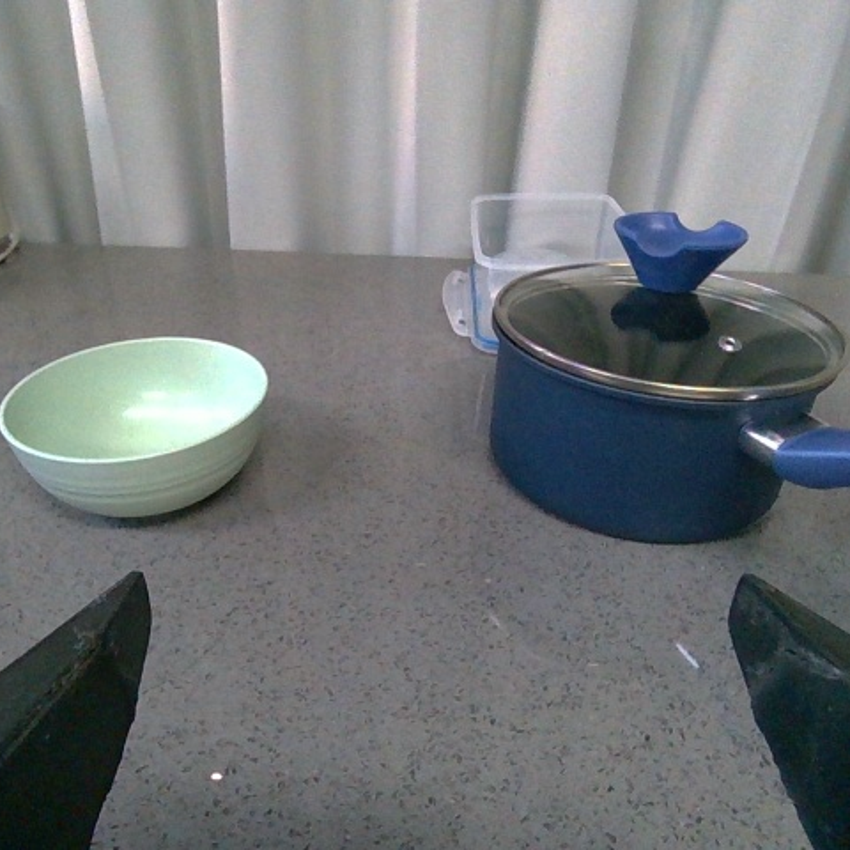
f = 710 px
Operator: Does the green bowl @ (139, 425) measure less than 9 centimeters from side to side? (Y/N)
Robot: N
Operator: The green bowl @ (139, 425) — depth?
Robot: about 42 centimeters
